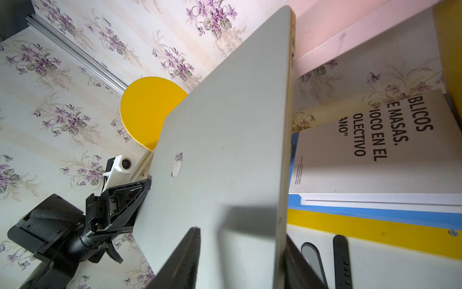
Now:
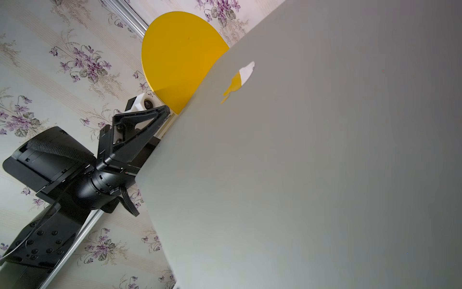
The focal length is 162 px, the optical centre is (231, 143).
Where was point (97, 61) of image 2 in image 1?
[78, 116]
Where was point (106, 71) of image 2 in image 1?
[86, 123]
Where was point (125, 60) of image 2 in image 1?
[103, 112]
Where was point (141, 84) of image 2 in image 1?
[119, 130]
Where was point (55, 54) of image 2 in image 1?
[39, 115]
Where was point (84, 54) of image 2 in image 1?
[66, 111]
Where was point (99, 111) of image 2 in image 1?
[78, 158]
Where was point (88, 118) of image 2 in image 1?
[68, 166]
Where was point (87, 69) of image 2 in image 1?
[67, 124]
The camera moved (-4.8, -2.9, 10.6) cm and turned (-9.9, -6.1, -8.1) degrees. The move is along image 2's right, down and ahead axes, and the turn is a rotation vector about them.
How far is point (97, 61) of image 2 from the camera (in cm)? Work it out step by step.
Match in image 1: (78, 116)
Lens distortion: small, but non-square pixels can throw off triangulation
Depth ~ 54.9 cm
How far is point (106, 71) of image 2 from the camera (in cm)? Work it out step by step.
Match in image 1: (86, 123)
Lens distortion: small
Corrected for the turn = (86, 123) rotated by (9.9, 6.1, 8.1) degrees = (115, 78)
Parallax in x = 115 - 106 = 9 px, too small to triangulate
Depth ~ 56.5 cm
